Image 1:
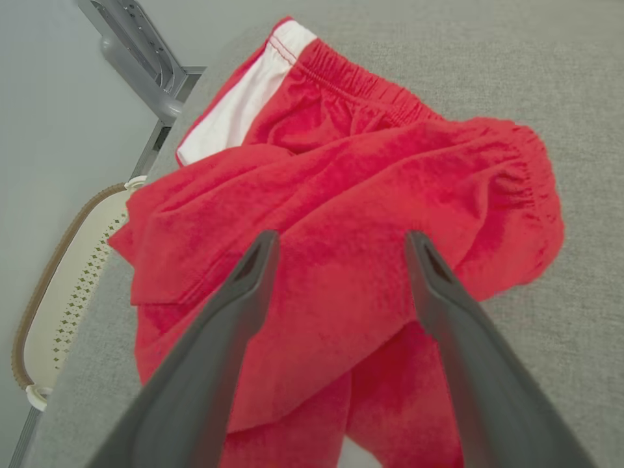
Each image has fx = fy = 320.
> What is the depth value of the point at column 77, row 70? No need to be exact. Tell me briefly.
About 46 centimeters.
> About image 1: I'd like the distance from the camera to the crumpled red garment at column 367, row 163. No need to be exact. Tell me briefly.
About 14 centimeters.
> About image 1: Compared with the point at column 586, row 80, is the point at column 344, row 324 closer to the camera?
Yep
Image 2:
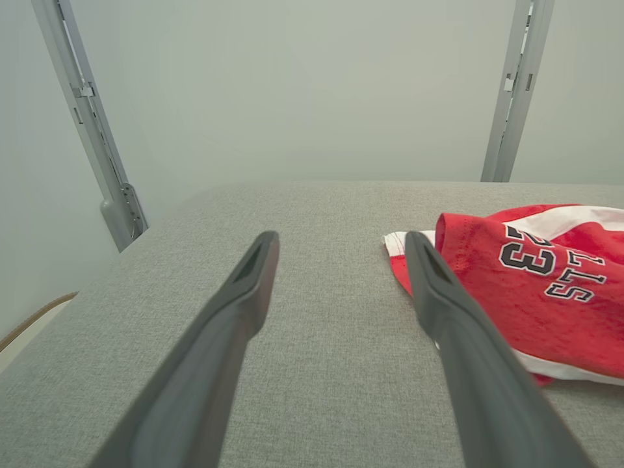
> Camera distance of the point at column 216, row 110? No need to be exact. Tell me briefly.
78 centimeters.
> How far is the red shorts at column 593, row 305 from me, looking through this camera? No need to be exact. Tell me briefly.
Roughly 18 centimeters.
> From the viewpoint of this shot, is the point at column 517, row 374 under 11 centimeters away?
Yep
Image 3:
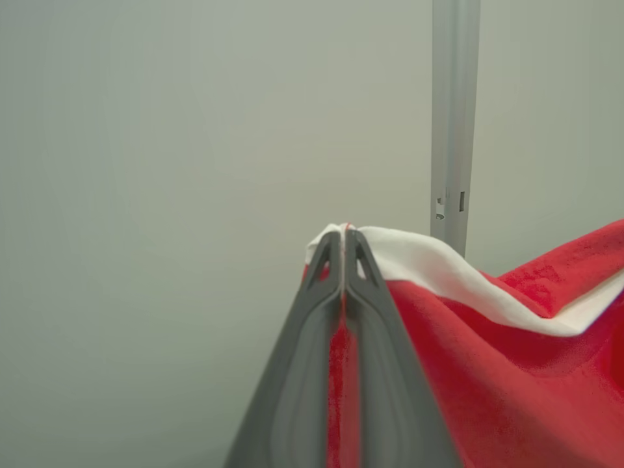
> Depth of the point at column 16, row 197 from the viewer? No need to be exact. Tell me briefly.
35 centimeters or so.
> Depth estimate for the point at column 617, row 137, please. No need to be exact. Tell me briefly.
Estimated at 52 centimeters.
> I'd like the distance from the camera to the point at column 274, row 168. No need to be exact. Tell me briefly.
Somewhere near 40 centimeters.
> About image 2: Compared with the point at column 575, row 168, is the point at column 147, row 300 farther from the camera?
Nope
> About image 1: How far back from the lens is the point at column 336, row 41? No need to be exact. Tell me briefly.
Looks like 25 centimeters.
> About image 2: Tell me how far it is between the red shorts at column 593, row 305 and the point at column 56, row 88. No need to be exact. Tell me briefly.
Roughly 90 centimeters in a straight line.
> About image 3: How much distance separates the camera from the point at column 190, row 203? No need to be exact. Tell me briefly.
About 40 centimeters from the camera.
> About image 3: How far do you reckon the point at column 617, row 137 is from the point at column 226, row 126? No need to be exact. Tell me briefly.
Estimated: 67 centimeters.
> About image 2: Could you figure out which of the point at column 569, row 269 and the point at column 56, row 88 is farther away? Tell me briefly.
The point at column 56, row 88 is the farther one.
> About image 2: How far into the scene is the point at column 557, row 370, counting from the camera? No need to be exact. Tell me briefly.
19 centimeters from the camera.
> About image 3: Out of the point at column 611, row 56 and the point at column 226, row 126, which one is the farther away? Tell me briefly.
The point at column 611, row 56 is farther.
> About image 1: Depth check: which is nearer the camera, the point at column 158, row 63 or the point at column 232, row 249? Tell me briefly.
The point at column 232, row 249 sits closer.
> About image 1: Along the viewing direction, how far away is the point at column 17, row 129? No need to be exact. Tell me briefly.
Estimated at 40 centimeters.
